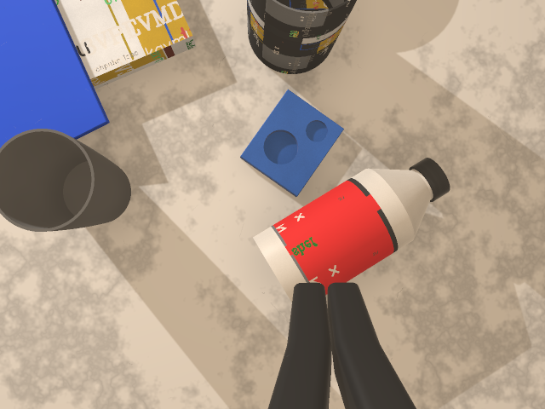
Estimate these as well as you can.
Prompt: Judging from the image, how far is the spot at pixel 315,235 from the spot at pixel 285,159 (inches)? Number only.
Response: 3

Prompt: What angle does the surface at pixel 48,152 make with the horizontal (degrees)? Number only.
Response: 88

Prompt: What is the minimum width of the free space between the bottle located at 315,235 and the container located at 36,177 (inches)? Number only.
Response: 4

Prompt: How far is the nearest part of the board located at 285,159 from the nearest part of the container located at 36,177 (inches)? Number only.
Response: 3

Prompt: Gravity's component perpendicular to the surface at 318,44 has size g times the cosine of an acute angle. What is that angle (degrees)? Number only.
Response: 89

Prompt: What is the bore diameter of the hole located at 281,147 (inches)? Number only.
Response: 1

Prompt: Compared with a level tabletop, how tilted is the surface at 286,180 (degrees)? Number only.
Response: 0

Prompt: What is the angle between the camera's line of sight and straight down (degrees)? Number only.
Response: 4

